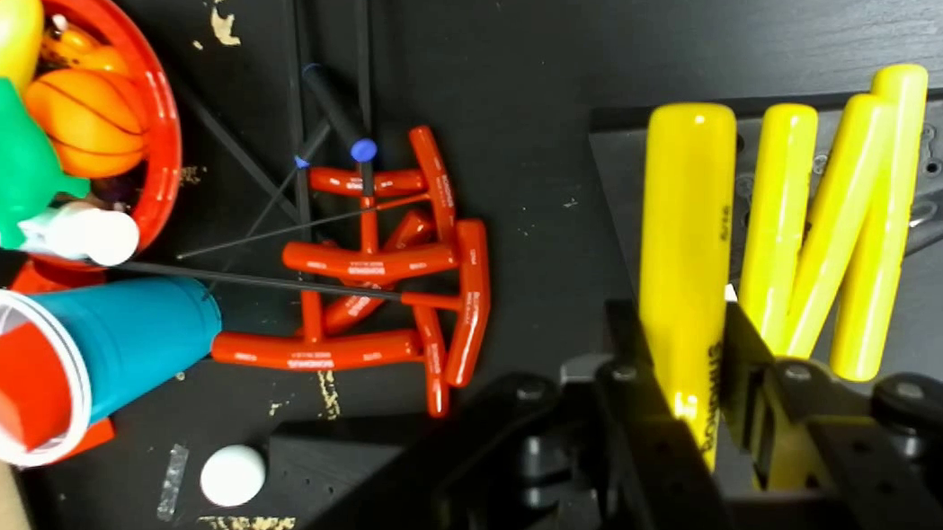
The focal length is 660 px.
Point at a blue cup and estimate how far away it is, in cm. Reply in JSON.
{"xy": [144, 322], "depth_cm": 39.5}
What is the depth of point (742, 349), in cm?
14.2
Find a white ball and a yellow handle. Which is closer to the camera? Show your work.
White ball: pixel (232, 471), depth: about 44.5 cm
Yellow handle: pixel (691, 143), depth: about 14.2 cm
Compare the depths: 14.2 < 44.5
Answer: yellow handle
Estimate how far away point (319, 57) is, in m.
0.397
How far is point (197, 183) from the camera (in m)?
0.437
